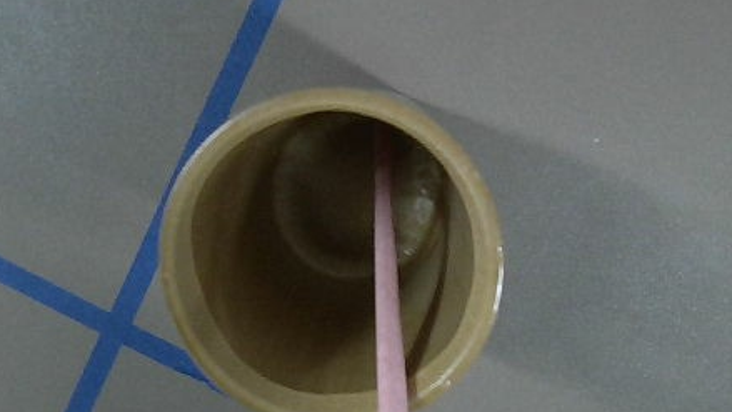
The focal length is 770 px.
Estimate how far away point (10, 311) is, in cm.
32.2
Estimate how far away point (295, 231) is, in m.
0.281
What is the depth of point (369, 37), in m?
0.290
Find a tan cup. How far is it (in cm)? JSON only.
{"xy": [282, 209], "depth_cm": 28.1}
